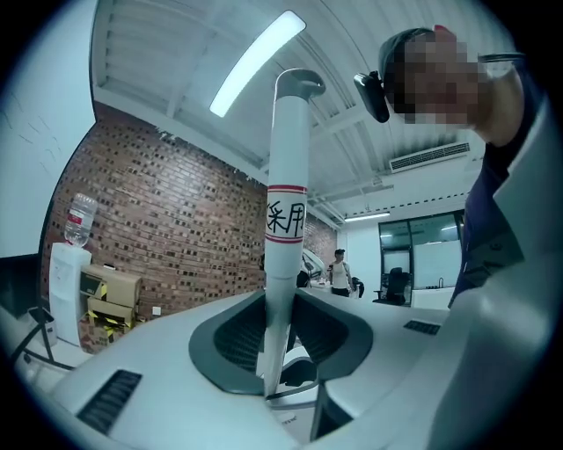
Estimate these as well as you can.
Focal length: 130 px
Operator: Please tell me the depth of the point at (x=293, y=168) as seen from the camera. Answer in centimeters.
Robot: Looks like 8.0cm.
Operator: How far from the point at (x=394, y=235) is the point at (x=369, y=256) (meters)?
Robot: Just about 0.915m.
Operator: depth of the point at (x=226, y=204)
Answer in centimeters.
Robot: It's about 173.3cm away.
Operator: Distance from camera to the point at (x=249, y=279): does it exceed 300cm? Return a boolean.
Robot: false
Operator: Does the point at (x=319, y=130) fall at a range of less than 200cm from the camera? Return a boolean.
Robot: true
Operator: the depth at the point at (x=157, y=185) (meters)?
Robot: I'd estimate 1.135m.
